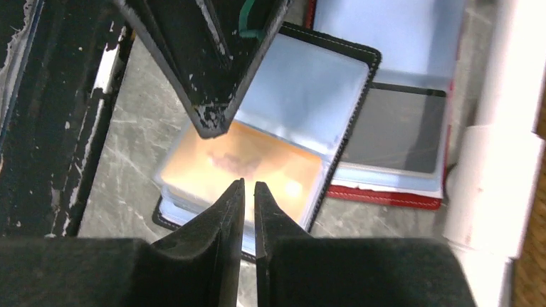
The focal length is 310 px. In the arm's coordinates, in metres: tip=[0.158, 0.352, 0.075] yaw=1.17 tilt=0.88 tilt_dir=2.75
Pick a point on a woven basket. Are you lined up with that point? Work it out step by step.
Woven basket: at (537, 265)
Going straight down, the gripper lands at: (253, 179)
Gap right in the image ≈ 0.176 m
Gap up in the image ≈ -0.050 m
Image right, in the arm's axes = (cos(yaw), sin(yaw)) = (cos(1.17), sin(1.17)) = (0.390, 0.921)
Image up, in the arm's axes = (-sin(yaw), cos(yaw)) = (-0.921, 0.390)
Move = gap right × image right + gap up × image up = 0.176 × (0.390, 0.921) + (-0.050) × (-0.921, 0.390) = (0.115, 0.143) m
Goal = tip + move = (0.158, 0.352) + (0.115, 0.143) = (0.273, 0.495) m
Distance to move = √(0.115² + 0.143²) = 0.184 m
Lined up (within 0.02 m)? 0.184 ≥ 0.02, so no
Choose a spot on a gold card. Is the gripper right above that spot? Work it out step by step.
Gold card: at (245, 154)
Going straight down, the gripper lands at: (253, 179)
Gap right in the image ≈ -0.004 m
Gap up in the image ≈ 0.017 m
Image right, in the arm's axes = (cos(yaw), sin(yaw)) = (cos(1.17), sin(1.17)) = (0.390, 0.921)
Image up, in the arm's axes = (-sin(yaw), cos(yaw)) = (-0.921, 0.390)
Move = gap right × image right + gap up × image up = -0.004 × (0.390, 0.921) + 0.017 × (-0.921, 0.390) = (-0.017, 0.003) m
Goal = tip + move = (0.158, 0.352) + (-0.017, 0.003) = (0.141, 0.355) m
Distance to move = √((-0.017)² + 0.003²) = 0.017 m
Lined up (within 0.02 m)? 0.017 < 0.02, so yes
